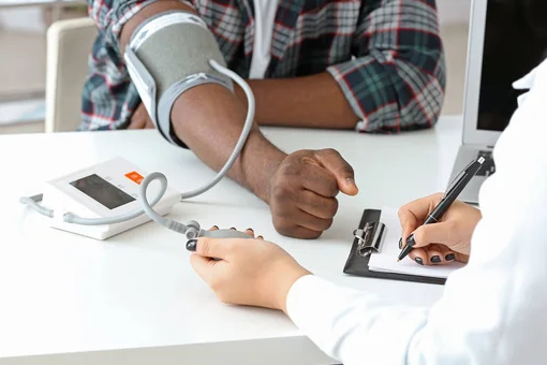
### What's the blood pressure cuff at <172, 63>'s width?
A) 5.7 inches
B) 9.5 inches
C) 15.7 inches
A

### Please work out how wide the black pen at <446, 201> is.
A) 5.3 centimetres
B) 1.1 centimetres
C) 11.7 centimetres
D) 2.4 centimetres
B

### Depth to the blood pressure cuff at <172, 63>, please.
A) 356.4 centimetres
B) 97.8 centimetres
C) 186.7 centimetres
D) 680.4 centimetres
C

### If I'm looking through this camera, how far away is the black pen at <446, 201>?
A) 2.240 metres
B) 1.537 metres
B

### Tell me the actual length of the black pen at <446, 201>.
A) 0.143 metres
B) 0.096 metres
A

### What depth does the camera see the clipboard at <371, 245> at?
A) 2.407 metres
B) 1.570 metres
B

